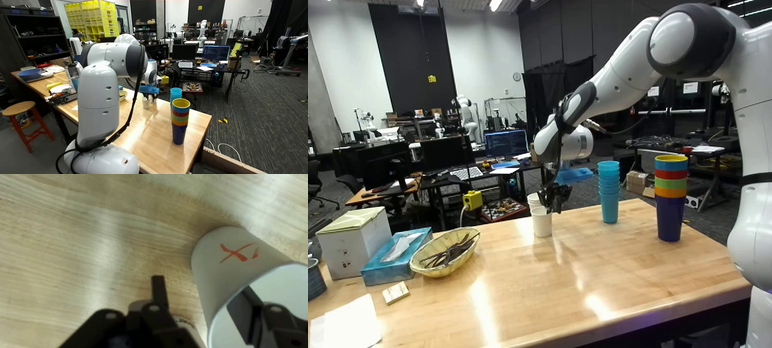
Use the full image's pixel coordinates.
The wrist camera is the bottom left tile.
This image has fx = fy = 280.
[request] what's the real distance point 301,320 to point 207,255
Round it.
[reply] approximately 8cm
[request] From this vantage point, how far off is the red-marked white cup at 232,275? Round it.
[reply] approximately 15cm
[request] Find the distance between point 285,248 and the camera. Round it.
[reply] approximately 24cm
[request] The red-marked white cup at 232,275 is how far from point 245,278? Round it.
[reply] approximately 1cm
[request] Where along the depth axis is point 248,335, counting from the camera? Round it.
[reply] approximately 14cm
